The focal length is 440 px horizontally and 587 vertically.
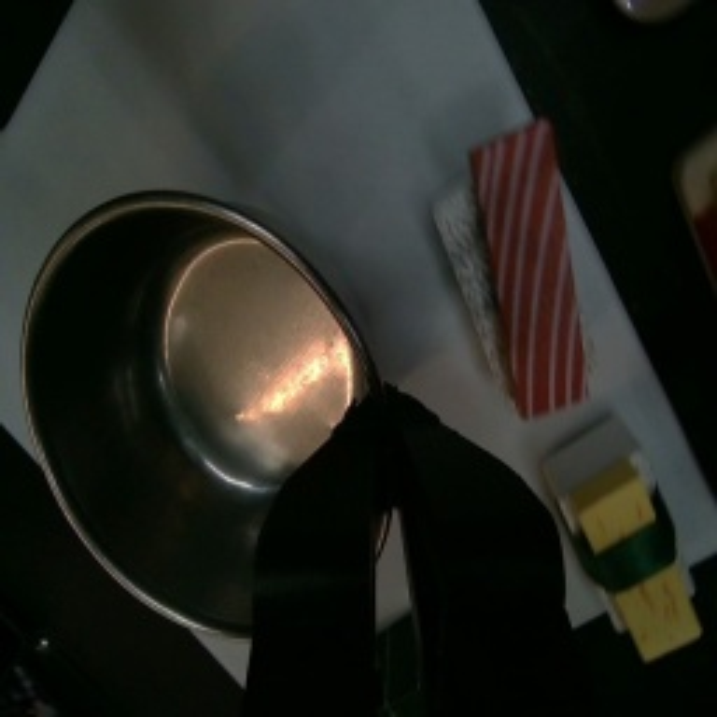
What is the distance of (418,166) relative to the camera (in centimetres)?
18.1

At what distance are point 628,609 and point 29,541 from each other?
33.4 cm

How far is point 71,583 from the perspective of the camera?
27.8 centimetres

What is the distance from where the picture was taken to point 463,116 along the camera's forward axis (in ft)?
0.57

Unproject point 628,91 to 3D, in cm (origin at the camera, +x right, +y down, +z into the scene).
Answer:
(10.1, -7.5, 16.4)

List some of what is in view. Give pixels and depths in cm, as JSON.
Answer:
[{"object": "red striped block", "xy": [533, 267], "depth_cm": 15.3}]

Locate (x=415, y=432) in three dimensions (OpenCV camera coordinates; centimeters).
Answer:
(1.4, 1.4, 10.8)

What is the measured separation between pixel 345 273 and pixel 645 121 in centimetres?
12.6

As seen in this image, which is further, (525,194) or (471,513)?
(525,194)

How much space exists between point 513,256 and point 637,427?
0.337 feet

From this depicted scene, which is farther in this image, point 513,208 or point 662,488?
point 662,488

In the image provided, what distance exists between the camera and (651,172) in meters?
0.17

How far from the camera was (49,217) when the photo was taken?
0.674 ft

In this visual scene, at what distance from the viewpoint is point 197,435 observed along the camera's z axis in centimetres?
17.0

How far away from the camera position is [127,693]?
305mm

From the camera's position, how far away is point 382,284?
0.20 metres

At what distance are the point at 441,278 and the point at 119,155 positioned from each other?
0.486 ft

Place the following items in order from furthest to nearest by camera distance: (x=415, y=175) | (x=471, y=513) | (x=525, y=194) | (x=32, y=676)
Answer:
(x=32, y=676) > (x=415, y=175) > (x=525, y=194) > (x=471, y=513)
